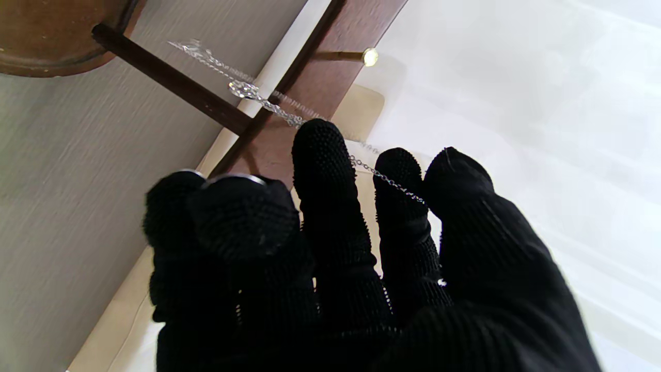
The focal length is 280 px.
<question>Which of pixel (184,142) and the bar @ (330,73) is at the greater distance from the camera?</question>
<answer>Pixel (184,142).</answer>
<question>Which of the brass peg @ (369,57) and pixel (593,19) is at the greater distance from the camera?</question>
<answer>Pixel (593,19).</answer>
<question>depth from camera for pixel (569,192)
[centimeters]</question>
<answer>About 31.3cm.</answer>
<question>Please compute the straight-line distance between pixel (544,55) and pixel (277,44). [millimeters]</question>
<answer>About 349mm.</answer>
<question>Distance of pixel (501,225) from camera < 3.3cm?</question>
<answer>No.</answer>
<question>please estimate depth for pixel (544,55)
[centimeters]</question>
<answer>About 34.5cm.</answer>
